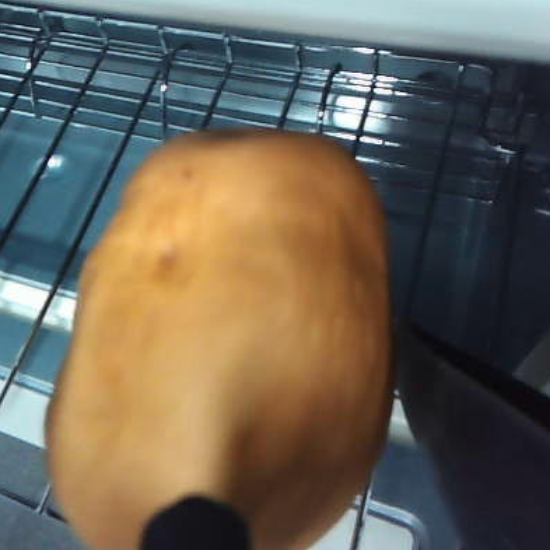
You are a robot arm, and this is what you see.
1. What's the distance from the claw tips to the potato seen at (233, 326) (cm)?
About 4.6 cm.
